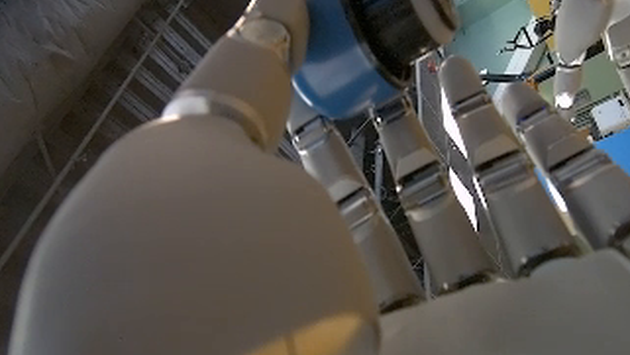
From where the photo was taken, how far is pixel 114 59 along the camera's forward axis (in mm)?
3245

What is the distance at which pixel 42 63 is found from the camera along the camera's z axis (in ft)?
6.319

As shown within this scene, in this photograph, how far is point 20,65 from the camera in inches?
72.71

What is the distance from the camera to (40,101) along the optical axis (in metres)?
1.922

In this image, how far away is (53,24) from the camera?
2.025 meters

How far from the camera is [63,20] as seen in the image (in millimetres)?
2075

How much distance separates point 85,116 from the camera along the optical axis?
3.003m
